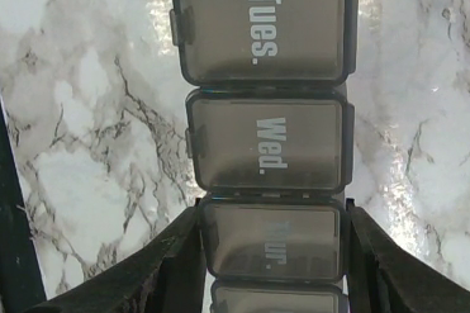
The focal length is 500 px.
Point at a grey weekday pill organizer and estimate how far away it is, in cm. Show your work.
Location: (256, 22)
Opposite edges: (171, 21), (355, 21)
Size in pixels = 355 − 171 = 184 px
Actual size ≈ 4.0 cm
Distance from the camera = focal length × actual size ÷ size in pixels = 500 × 4.0 ÷ 184 = 10.9 cm
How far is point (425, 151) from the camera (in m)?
0.234
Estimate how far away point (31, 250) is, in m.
0.252
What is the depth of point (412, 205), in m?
0.238
